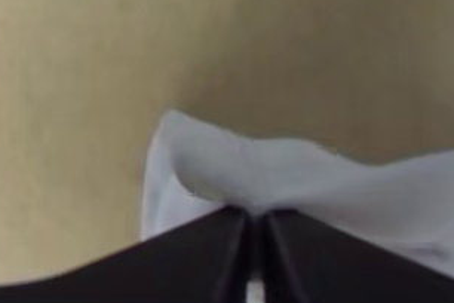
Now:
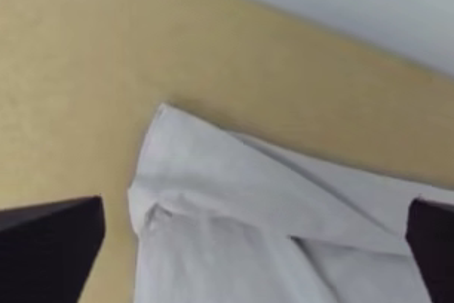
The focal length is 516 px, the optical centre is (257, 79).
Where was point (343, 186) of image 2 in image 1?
out of view
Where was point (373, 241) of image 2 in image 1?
out of view
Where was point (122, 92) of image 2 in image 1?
[84, 214]
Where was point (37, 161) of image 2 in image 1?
out of view
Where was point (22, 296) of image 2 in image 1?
on the gripper
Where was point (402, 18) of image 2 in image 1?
out of view
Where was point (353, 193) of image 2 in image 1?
out of view
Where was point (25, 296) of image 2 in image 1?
on the gripper
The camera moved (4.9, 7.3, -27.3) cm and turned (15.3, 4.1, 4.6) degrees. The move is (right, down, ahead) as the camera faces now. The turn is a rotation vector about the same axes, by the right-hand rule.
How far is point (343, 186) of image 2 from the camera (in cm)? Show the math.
Match in image 1: out of view, so can't triangulate
Estimated depth ≈ 44.1 cm
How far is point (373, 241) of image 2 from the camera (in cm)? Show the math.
Match in image 1: out of view, so can't triangulate
Estimated depth ≈ 42.3 cm
